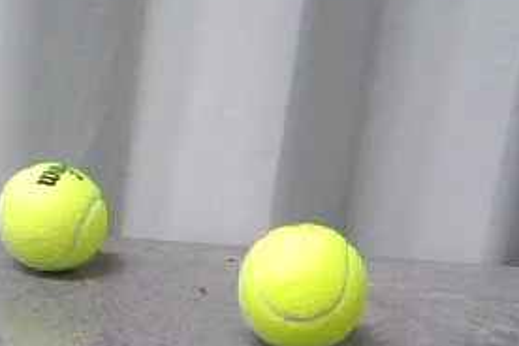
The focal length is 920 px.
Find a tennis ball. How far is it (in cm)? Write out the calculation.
Location: (53, 217)
Endpoints: (52, 162), (52, 269)
Size in the image = 269 − 162 = 107 px
True size ≈ 6.5 cm
Depth = focal length × true size ÷ size in the image = 920 × 6.5 ÷ 107 = 55.9 cm
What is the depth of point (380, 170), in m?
0.68
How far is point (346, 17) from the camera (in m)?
0.64
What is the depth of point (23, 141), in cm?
65.4
